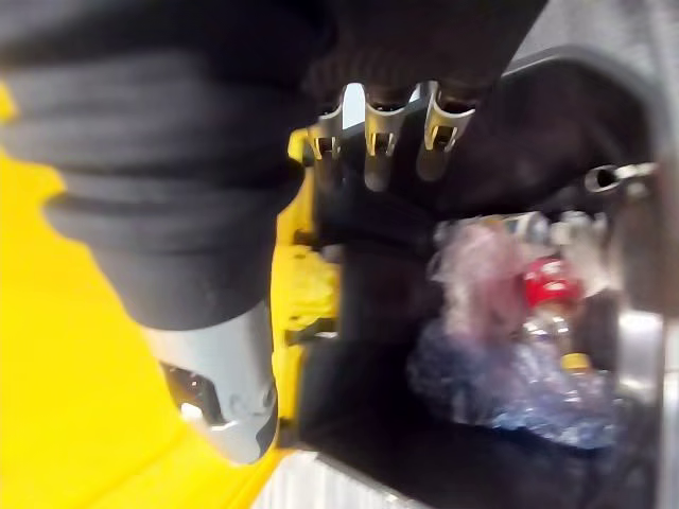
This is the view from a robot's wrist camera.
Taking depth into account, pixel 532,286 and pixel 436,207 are 6.6 inches apart.
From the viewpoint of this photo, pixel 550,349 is 15.4 inches away.
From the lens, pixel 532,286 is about 16.8 inches away.
